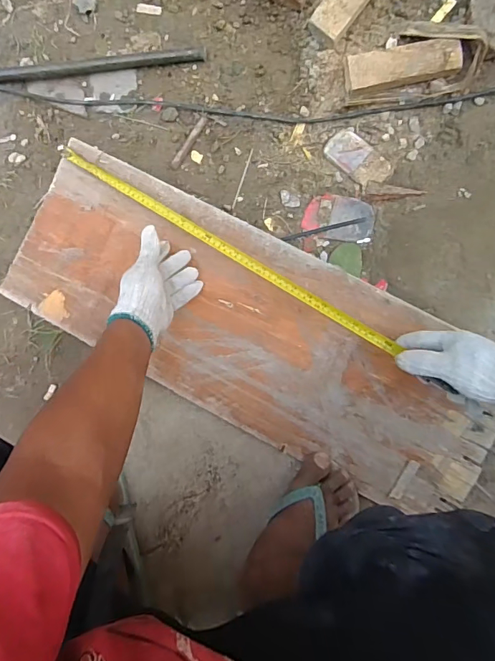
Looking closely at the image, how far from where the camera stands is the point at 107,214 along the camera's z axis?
0.708 meters

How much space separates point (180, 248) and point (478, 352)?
44.8 centimetres

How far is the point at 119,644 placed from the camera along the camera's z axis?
1.110 feet

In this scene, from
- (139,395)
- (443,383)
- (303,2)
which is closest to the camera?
(139,395)

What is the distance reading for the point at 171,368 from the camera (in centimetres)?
72.2

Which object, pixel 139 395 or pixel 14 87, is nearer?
pixel 139 395

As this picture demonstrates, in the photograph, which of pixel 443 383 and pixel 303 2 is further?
pixel 303 2

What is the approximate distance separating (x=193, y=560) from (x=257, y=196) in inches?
24.38

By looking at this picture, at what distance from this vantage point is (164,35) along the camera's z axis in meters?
0.691

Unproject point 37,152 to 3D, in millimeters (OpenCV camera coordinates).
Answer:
(-381, -324, 717)

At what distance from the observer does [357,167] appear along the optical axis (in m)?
0.717

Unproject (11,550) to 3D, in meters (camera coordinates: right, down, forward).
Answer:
(-0.147, 0.134, 0.275)

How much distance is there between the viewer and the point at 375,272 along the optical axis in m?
0.740

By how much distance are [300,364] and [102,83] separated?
0.599 meters

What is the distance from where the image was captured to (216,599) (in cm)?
74.8

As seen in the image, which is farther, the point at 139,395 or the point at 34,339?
the point at 34,339

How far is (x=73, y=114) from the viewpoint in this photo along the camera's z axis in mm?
707

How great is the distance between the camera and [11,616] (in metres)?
0.240

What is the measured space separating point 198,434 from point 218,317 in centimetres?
20.6

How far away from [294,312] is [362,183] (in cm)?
25.5

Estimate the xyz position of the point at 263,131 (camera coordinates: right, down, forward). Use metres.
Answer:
(0.029, -0.352, 0.716)

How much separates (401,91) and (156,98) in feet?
1.380

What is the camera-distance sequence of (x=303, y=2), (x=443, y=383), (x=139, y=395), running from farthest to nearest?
(x=303, y=2) > (x=443, y=383) > (x=139, y=395)
